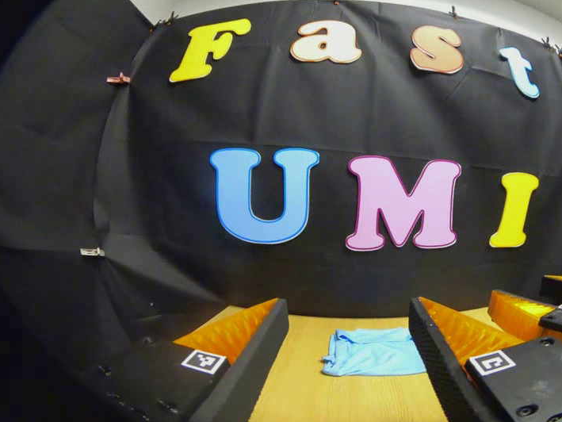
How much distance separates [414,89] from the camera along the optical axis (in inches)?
22.35

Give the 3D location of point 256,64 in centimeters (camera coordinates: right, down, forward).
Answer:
(-10.9, -48.9, 66.3)

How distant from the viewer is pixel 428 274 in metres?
0.628

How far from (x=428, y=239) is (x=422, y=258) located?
0.214 ft

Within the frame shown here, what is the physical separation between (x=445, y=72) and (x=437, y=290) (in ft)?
2.489

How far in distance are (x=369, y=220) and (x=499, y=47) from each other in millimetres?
808

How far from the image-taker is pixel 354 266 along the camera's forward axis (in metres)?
0.675

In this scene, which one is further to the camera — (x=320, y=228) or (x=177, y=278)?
(x=177, y=278)

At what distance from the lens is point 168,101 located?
2.394 feet

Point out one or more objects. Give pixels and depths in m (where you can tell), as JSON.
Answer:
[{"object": "wooden table", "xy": [336, 421]}, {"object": "light blue shirt", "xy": [372, 353], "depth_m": 0.528}]

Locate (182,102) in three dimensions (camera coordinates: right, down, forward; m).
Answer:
(-0.343, -0.369, 0.716)

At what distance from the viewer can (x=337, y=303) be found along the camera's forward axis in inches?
28.78

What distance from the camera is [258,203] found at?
0.689 meters

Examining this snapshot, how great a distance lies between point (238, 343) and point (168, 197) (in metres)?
0.743

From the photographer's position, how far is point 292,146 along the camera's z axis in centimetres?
65.2

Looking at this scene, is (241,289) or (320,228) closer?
(320,228)

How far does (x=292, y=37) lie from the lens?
0.642 meters
